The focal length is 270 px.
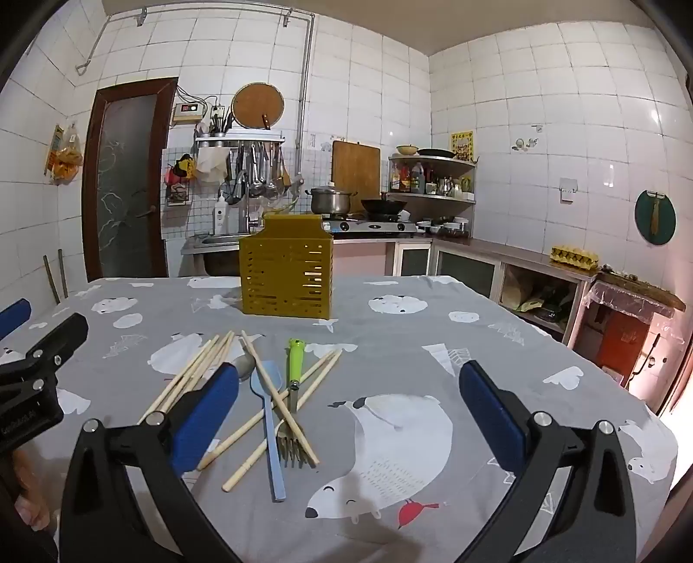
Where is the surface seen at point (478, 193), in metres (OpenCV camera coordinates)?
(1.081, -0.745, 1.923)

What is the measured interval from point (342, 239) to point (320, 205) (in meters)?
0.297

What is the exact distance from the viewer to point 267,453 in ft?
0.558

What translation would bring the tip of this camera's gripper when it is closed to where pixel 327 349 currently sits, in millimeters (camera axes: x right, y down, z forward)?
(-27, 47, 208)

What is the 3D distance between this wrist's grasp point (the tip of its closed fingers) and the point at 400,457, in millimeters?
114

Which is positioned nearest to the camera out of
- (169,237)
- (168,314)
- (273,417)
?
(273,417)

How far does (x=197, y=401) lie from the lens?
0.072m

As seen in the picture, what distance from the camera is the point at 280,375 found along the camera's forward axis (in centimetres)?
27.6

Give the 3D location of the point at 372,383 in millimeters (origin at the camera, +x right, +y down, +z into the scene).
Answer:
(27, 106, 271)

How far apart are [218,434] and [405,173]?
226.1 cm

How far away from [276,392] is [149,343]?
228 mm

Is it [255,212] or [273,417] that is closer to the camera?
[273,417]

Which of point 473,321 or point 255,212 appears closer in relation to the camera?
point 473,321

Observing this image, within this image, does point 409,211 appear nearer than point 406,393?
No

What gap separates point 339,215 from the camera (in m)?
1.575

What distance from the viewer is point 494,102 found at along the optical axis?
1562 mm

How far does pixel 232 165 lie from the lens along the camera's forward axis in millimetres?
1461

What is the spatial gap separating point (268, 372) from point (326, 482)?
0.152 meters

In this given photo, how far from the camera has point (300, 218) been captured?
18.32 inches

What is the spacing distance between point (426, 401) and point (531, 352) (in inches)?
8.03

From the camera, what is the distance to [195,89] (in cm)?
118.9

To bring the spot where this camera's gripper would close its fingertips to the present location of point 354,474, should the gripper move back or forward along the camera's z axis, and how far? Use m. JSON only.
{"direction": "forward", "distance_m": 0.028}

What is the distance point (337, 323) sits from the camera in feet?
1.352

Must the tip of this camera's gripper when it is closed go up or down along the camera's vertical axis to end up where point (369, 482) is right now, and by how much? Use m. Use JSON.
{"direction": "down", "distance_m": 0.104}

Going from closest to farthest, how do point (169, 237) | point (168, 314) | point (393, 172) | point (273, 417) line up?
point (273, 417) → point (168, 314) → point (169, 237) → point (393, 172)

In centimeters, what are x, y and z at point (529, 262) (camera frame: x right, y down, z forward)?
(94.0, -11.1, 114.2)

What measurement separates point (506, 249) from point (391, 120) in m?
1.437
